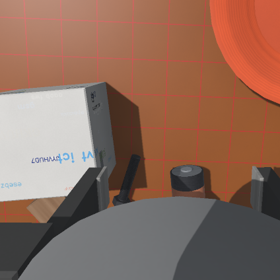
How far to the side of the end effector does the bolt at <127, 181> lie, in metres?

For the bolt at <127, 181>: 0.041 metres to the left.

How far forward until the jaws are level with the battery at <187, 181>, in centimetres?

Looks like 6.4 centimetres.

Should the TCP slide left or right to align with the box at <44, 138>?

It's left for the box at <44, 138>.

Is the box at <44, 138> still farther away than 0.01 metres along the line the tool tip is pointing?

Yep

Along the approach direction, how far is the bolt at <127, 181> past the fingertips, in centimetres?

The bolt at <127, 181>: 7.8 centimetres.

